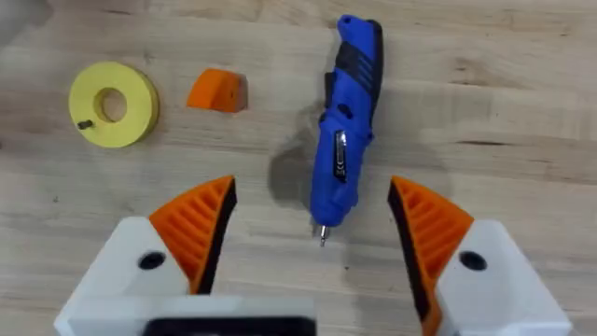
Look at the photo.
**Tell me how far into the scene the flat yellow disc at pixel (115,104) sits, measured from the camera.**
37.0 cm

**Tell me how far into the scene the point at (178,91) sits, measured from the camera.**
36.8 cm

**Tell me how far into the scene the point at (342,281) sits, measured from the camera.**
38.5 cm

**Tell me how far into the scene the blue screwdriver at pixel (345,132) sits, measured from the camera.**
32.4 cm

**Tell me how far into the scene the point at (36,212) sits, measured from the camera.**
38.9 cm

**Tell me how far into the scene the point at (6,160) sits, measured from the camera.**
38.3 cm

